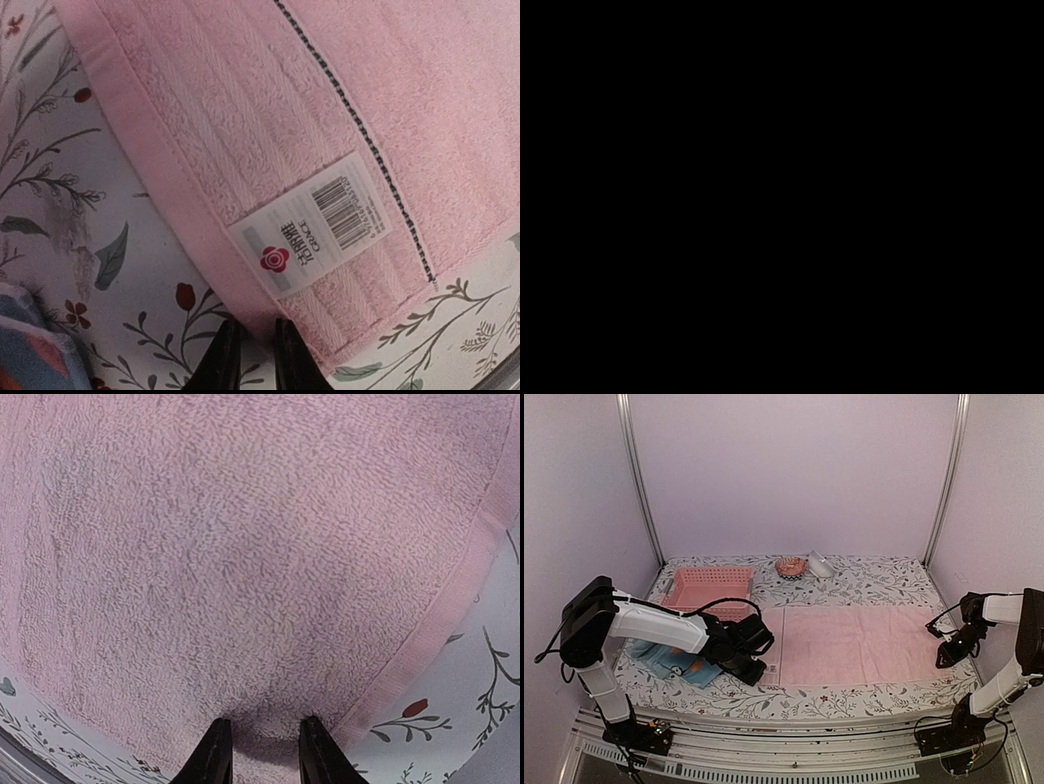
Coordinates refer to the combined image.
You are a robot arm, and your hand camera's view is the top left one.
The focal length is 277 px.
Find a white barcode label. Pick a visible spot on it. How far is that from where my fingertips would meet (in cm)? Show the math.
Where the fingertips would meet: pixel (258, 330), depth ≈ 9.4 cm
White barcode label: pixel (312, 223), depth ≈ 9.0 cm
Forward = object depth - fingertip depth = 9.0 - 9.4 = -0.4 cm
Right of the fingertips ≈ 1.8 cm
Down from the fingertips ≈ -4.1 cm
Distance = sqrt(forward^2 + right^2 + down^2) = sqrt((-0.4)^2 + 1.8^2 + (-4.1)^2) = 4.5 cm
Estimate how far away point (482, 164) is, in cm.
8.8
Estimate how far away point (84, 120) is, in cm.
8.6
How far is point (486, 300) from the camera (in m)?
0.095
